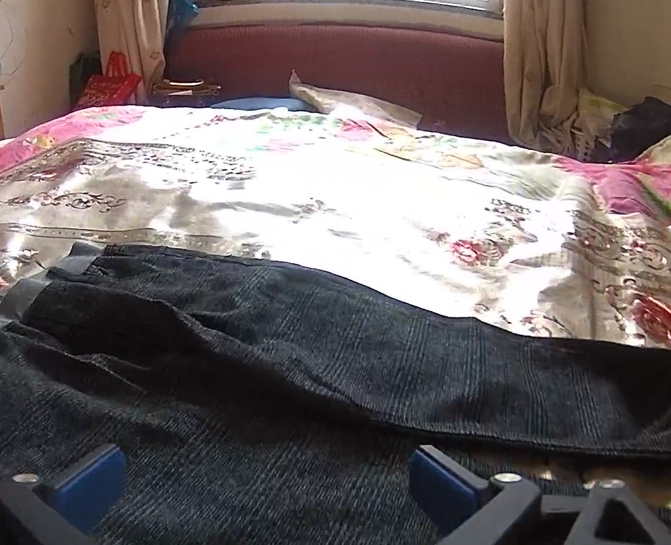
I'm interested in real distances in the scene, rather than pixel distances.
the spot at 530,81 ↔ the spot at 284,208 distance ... 67.8 inches
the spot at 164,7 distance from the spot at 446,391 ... 95.4 inches
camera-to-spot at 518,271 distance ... 21.6 inches
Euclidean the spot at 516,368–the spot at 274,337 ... 7.9 inches
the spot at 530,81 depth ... 73.4 inches
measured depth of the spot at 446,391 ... 13.5 inches
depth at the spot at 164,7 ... 81.5 inches
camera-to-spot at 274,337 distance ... 14.2 inches
